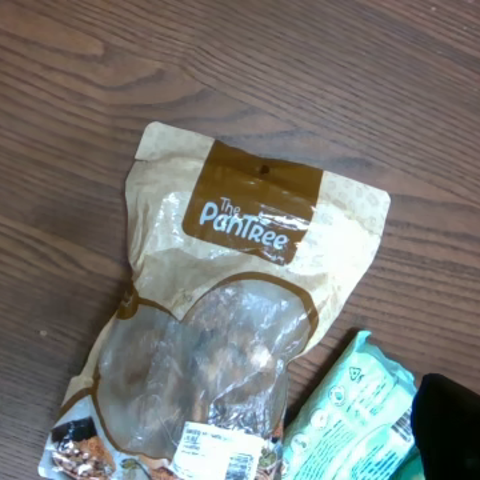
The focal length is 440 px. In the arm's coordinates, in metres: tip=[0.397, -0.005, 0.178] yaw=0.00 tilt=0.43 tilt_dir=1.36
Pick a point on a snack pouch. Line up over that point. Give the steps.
Snack pouch: at (255, 228)
Going straight down, the gripper lands at: (169, 291)
Offset right in the image ≈ 0.049 m
Offset up in the image ≈ 0.035 m
Image right, in the arm's axes = (cos(yaw), sin(yaw)) = (cos(0.00), sin(0.00)) = (1.000, 0.000)
Image up, in the arm's axes = (-sin(yaw), cos(yaw)) = (0.000, 1.000)
Move = offset right × image right + offset up × image up = 0.049 × (1.000, 0.000) + 0.035 × (0.000, 1.000) = (0.049, 0.035) m
New position = tip + move = (0.397, -0.005) + (0.049, 0.035) = (0.446, 0.030) m
Length of the move = √(0.049² + 0.035²) = 0.060 m
Already lined up (within 0.02 m)? 0.060 ≥ 0.02, so no
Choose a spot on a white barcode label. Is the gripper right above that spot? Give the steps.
White barcode label: at (216, 454)
Going straight down, the gripper lands at: (169, 291)
Offset right in the image ≈ 0.028 m
Offset up in the image ≈ -0.095 m
Image right, in the arm's axes = (cos(yaw), sin(yaw)) = (cos(0.00), sin(0.00)) = (1.000, 0.000)
Image up, in the arm's axes = (-sin(yaw), cos(yaw)) = (0.000, 1.000)
Move = offset right × image right + offset up × image up = 0.028 × (1.000, 0.000) + (-0.095) × (0.000, 1.000) = (0.028, -0.095) m
New position = tip + move = (0.397, -0.005) + (0.028, -0.095) = (0.425, -0.100) m
Length of the move = √(0.028² + (-0.095)²) = 0.099 m
Lined up (within 0.02 m)? 0.099 ≥ 0.02, so no
